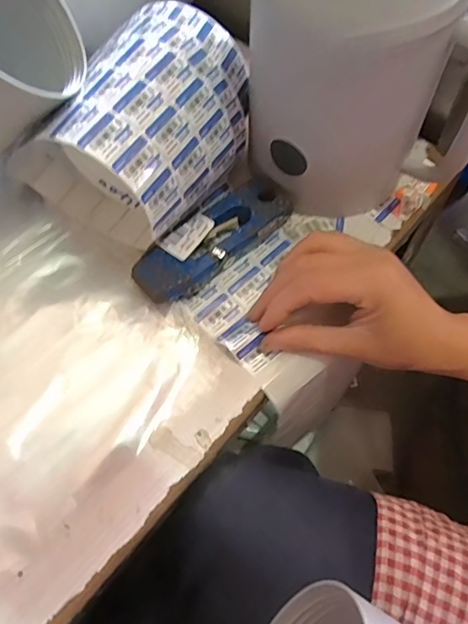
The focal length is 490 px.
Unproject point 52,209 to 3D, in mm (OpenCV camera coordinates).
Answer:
(-146, -83, 396)

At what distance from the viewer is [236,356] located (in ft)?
1.134

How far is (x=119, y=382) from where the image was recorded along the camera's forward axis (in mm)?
336

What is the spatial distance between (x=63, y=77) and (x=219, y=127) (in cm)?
11.8

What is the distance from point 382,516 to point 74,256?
0.284 meters

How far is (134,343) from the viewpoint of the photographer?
0.348m

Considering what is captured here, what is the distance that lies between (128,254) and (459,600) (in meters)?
0.318

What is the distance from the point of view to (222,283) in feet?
1.244

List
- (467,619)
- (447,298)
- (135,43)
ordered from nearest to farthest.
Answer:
1. (467,619)
2. (135,43)
3. (447,298)

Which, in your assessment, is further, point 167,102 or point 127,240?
point 127,240

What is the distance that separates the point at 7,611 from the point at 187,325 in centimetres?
20.3

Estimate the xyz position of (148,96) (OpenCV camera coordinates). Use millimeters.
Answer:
(-55, -139, 317)

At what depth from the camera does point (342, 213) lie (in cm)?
41.3

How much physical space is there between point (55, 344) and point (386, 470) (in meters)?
0.758

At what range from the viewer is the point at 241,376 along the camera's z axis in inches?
13.58

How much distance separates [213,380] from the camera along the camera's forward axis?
1.124ft

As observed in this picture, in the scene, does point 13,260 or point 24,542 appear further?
point 13,260

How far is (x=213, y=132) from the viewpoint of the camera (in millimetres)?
347

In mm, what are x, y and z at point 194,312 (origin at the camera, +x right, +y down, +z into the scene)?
(-30, 0, 366)

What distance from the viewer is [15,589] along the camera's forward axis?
285 millimetres

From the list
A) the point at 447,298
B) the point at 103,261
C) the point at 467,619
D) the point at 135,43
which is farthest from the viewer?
the point at 447,298

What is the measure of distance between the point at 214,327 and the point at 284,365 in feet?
0.193

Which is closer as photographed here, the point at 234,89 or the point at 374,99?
the point at 374,99
